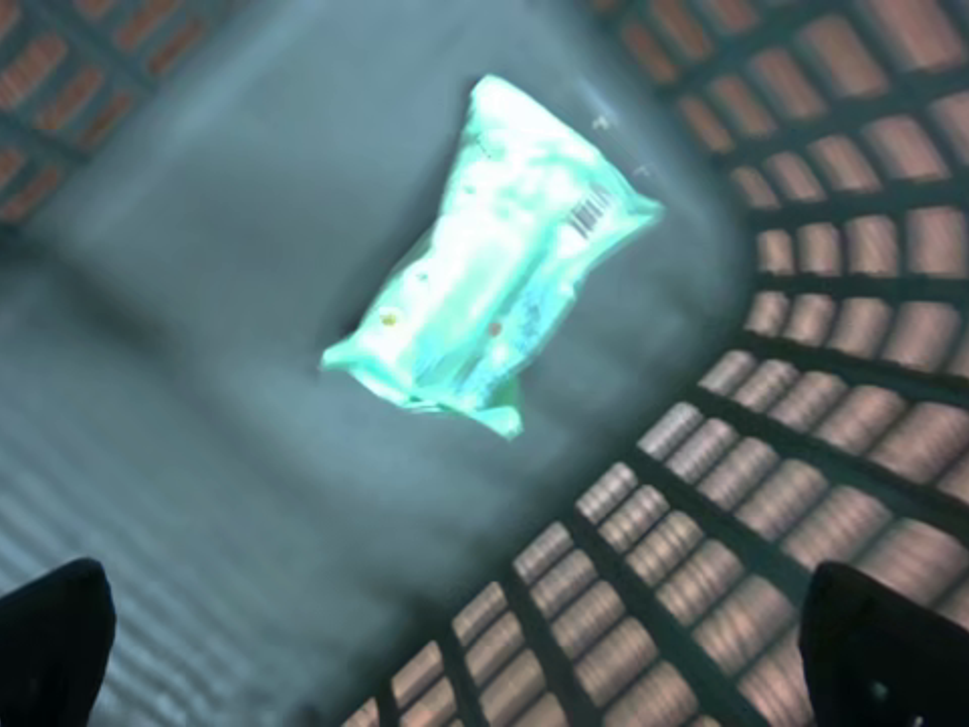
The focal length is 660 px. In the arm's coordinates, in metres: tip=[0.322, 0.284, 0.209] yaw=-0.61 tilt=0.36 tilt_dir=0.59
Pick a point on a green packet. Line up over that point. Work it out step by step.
Green packet: at (540, 209)
Spot straight below the gripper: (388, 400)
Offset right in the picture ≈ 0.057 m
Offset up in the picture ≈ 0.073 m
Picture right, in the arm's axes = (cos(yaw), sin(yaw)) = (cos(-0.61), sin(-0.61)) = (0.820, -0.573)
Picture up, in the arm's axes = (-sin(yaw), cos(yaw)) = (0.573, 0.820)
Move = offset right × picture right + offset up × picture up = 0.057 × (0.820, -0.573) + 0.073 × (0.573, 0.820) = (0.089, 0.027) m
Goal = tip + move = (0.322, 0.284) + (0.089, 0.027) = (0.411, 0.311) m
Distance to move = √(0.089² + 0.027²) = 0.093 m
Lined up before moving (within 0.02 m)? 0.093 ≥ 0.02, so no
